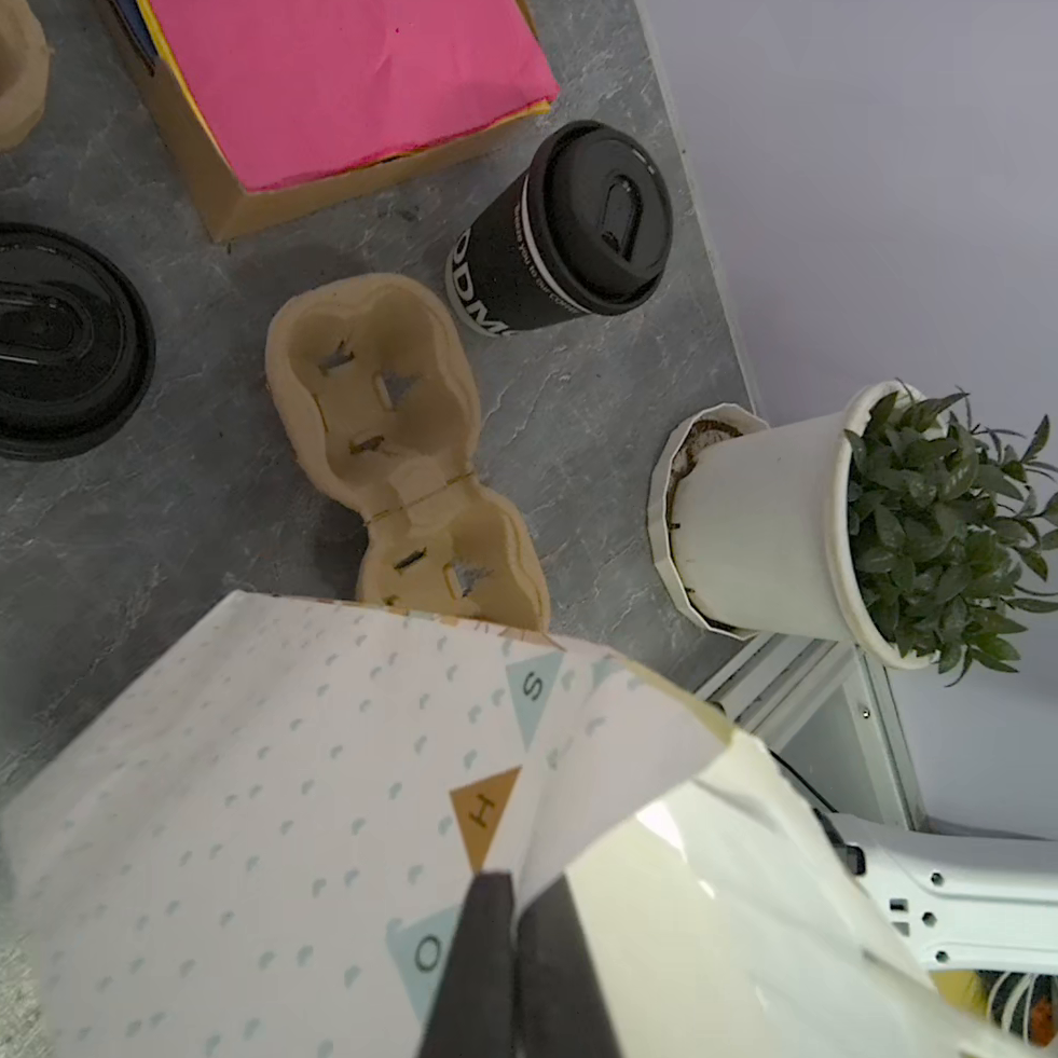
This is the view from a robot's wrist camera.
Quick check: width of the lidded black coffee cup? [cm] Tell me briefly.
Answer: Somewhere near 8.6 centimetres.
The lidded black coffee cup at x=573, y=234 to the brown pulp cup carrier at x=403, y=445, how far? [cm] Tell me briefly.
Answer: Just about 12.7 centimetres.
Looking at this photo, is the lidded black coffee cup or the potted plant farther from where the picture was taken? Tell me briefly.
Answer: The potted plant, it's more distant.
